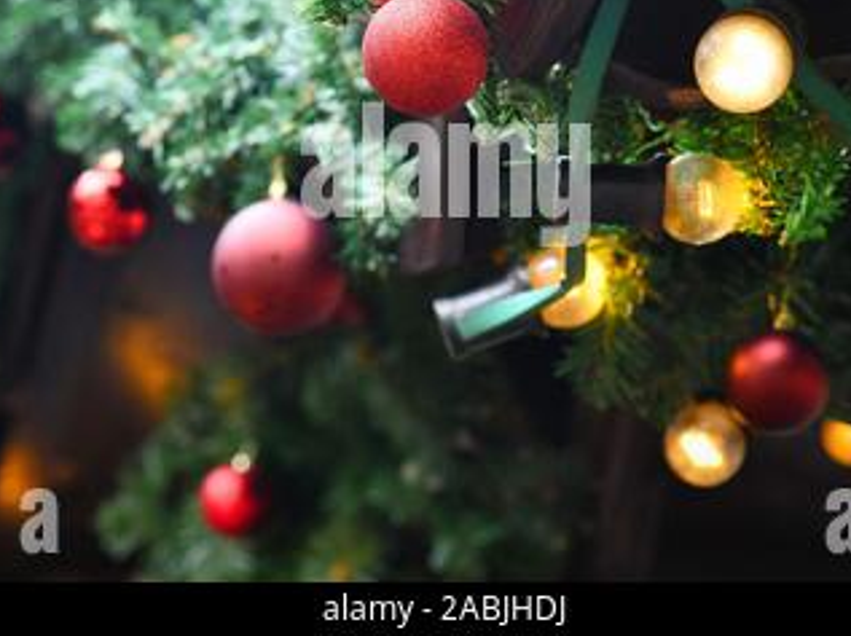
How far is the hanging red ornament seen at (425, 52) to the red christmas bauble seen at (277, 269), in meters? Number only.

0.30

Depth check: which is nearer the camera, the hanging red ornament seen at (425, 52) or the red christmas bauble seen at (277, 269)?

hanging red ornament

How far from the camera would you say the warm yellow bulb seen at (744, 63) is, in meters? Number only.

1.00

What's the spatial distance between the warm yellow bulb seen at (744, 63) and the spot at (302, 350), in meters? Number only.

0.74

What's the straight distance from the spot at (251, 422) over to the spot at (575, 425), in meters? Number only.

0.26

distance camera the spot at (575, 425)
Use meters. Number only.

1.56

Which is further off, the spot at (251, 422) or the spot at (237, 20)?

spot at (251, 422)

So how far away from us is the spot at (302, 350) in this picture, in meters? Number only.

1.67

